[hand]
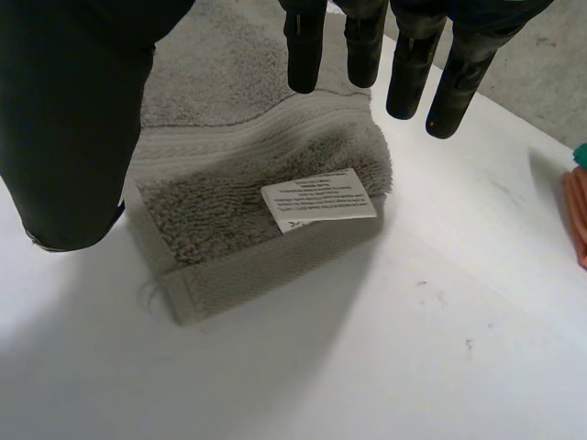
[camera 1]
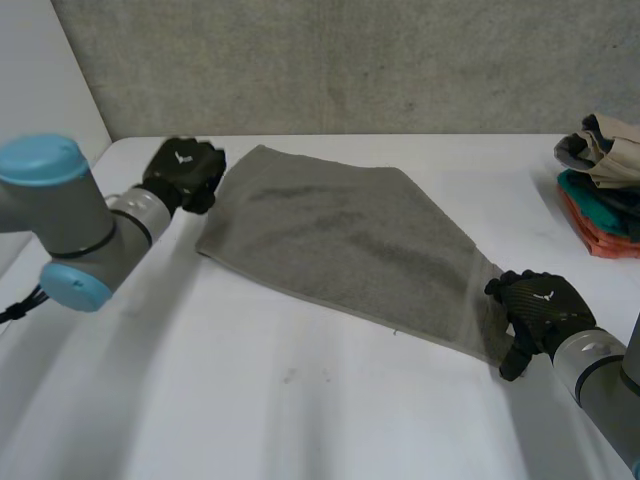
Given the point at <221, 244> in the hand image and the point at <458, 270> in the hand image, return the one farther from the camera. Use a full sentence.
Of the point at <221, 244> in the hand image and the point at <458, 270> in the hand image, the camera is farther from the point at <458, 270> in the hand image.
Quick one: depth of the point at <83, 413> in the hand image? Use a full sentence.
The camera sees the point at <83, 413> in the hand image at a depth of 0.093 m.
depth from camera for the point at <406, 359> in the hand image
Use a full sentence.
The camera is separated from the point at <406, 359> in the hand image by 0.146 m.
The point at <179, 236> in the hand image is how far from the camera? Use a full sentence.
Along the camera's viewing axis, the point at <179, 236> in the hand image is 0.144 m out.
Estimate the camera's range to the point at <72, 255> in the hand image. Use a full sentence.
The point at <72, 255> in the hand image is at a depth of 0.122 m.
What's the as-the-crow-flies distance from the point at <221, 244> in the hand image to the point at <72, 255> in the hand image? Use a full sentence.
distance from the point at <221, 244> in the hand image to the point at <72, 255> in the hand image is roughly 0.053 m
